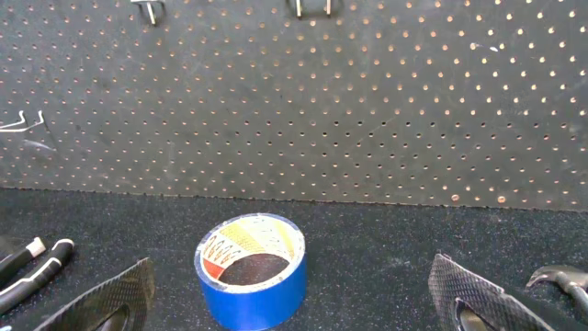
Q: How far does the tape roll @ [253, 270] sit to either side of the jaws? Use a full sentence.
A: Measured sideways from the fingers, the position of the tape roll @ [253, 270] is 4.1 centimeters to the left.
Q: remaining fingertip advance to the tape roll @ [253, 270]? Use a full sentence.
A: Projected onto the approach axis, the distance from the fingertips to the tape roll @ [253, 270] comes to 13.6 centimeters.
